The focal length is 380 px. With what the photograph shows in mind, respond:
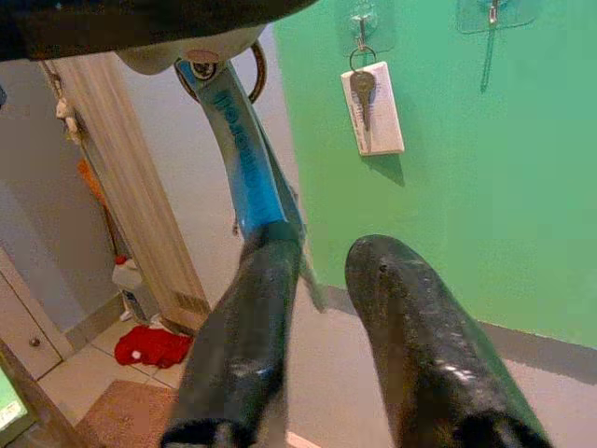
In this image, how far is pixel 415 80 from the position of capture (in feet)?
1.03

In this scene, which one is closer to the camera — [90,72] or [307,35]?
[307,35]

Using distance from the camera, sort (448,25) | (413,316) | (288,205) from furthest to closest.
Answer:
(448,25) > (288,205) > (413,316)

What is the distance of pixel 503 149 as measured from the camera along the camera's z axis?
306 millimetres

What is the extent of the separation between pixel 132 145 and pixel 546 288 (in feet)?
2.67

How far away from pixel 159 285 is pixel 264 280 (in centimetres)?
109.4

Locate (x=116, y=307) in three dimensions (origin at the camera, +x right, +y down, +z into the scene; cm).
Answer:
(-63.2, 30.9, 131.4)

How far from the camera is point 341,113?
0.36m

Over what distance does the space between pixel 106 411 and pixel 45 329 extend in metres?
0.35

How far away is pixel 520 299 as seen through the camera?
1.172ft

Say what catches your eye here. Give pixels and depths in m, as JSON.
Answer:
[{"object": "blue strap", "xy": [244, 163], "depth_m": 0.140}]

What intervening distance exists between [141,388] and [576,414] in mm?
1009

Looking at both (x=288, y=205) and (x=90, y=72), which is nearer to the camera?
(x=288, y=205)

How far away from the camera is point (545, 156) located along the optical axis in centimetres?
29.3

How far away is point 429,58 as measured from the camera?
303 millimetres

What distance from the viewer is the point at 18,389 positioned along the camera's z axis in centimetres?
47.2

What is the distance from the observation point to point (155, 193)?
2.892ft

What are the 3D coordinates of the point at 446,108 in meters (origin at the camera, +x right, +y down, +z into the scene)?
(0.126, -0.093, 0.314)
